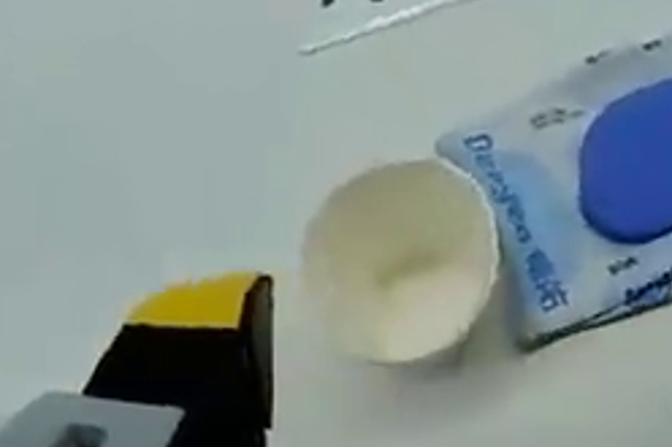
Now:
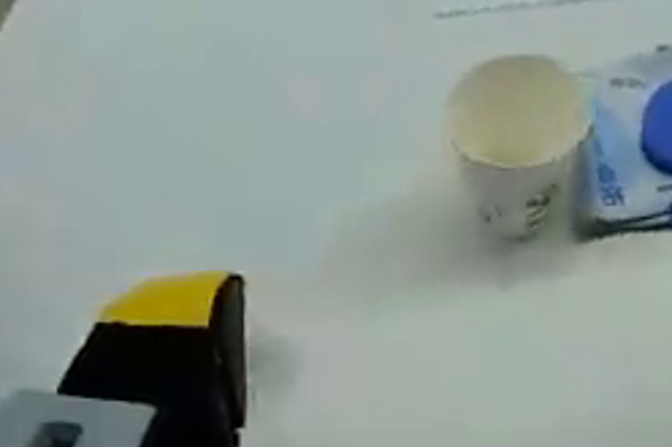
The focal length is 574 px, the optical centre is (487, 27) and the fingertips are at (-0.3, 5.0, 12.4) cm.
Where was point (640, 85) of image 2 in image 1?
[572, 117]
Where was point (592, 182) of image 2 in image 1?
[523, 284]
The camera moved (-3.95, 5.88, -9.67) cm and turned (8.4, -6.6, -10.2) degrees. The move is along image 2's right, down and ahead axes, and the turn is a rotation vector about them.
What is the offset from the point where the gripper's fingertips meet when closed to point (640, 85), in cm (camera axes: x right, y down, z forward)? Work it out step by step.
In image 1: (572, 117)
Lens distortion: small
Corrected for the turn = (572, 117) rotated by (-8.4, 6.6, 10.2) degrees = (619, 230)
Parallax in y = 230 - 85 = 145 px
Pixels from centre = 230 - 27 = 203 px
Depth = (focal length × move down - pixels from centre × move ahead) / parallax = (574 × 5.88 - 203 × (-9.67)) / 145 = (3375.12 - (-1963.01)) / 145 = 5338.13 / 145 = 36.8 cm
Right of the camera ≈ 10.1 cm
Down from the camera ≈ 3.8 cm
From the fingertips = (right, down, depth) - fingertips = (10.1, 3.8, 36.8) - (-0.3, 5.0, 12.4) = (10.4, -1.2, 24.4) cm
Between the fingers? no
